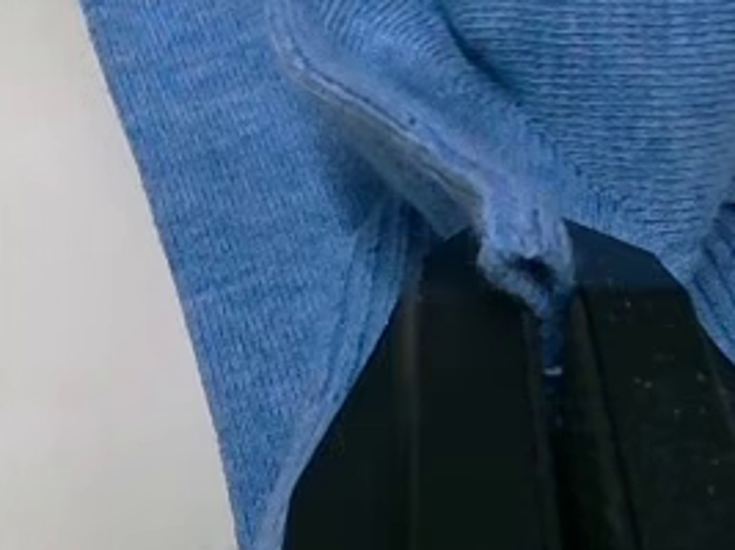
Given 20 centimetres, is the light blue sock at x=653, y=15 nearer the camera than that?
a. Yes
b. No
-> a. Yes
distance from camera to the surface at x=689, y=169?
a. 12 centimetres
b. 8 centimetres
-> a. 12 centimetres
Can you tell how far the surface at x=417, y=72 is from the camera?
a. 12 centimetres
b. 7 centimetres
-> a. 12 centimetres
Farther one, the surface at x=678, y=466 or the surface at x=218, y=70?
a. the surface at x=678, y=466
b. the surface at x=218, y=70
-> b. the surface at x=218, y=70
From the camera's point of view, is the surface at x=298, y=345 more than 6 centimetres away?
a. Yes
b. No
-> a. Yes
